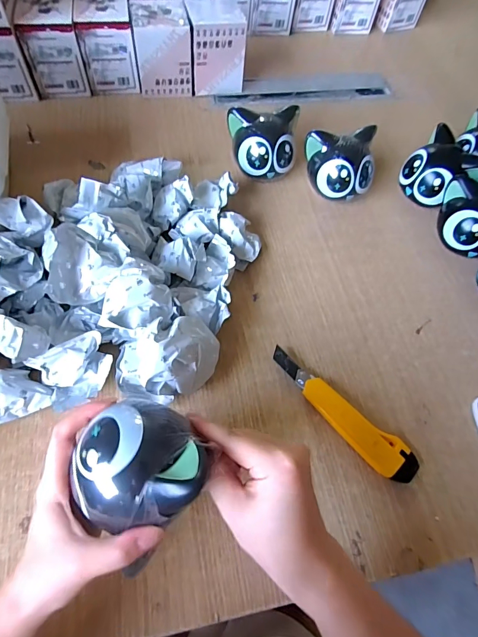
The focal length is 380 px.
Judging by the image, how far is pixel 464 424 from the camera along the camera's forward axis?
1.416 feet

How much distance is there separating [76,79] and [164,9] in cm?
18.1

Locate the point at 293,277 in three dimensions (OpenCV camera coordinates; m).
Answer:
(0.072, -0.054, 0.512)

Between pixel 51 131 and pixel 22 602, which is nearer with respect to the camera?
pixel 22 602

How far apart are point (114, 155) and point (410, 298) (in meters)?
0.489

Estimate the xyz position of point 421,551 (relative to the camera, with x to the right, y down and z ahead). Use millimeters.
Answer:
(176, 224, 369)

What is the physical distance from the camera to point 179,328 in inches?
15.27

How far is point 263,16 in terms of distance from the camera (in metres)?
0.774

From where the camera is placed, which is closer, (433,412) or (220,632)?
(220,632)

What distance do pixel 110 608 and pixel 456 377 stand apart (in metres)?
0.432

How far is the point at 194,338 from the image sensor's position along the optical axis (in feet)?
1.294

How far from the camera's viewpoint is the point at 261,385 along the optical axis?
438 millimetres

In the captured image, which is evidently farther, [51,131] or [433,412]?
[51,131]

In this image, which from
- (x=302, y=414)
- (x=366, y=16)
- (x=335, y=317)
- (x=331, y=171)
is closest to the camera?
(x=302, y=414)

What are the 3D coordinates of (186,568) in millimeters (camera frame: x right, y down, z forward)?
(-48, 229, 351)

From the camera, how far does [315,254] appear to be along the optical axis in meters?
0.535

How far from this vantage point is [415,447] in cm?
41.6

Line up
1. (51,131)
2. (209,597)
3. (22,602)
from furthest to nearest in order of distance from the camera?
(51,131) → (209,597) → (22,602)

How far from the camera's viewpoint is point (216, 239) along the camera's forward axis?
0.490 meters

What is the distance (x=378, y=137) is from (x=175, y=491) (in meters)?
0.661

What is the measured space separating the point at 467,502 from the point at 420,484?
4.8 cm

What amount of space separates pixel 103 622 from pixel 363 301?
0.433m

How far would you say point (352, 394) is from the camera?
44.1cm
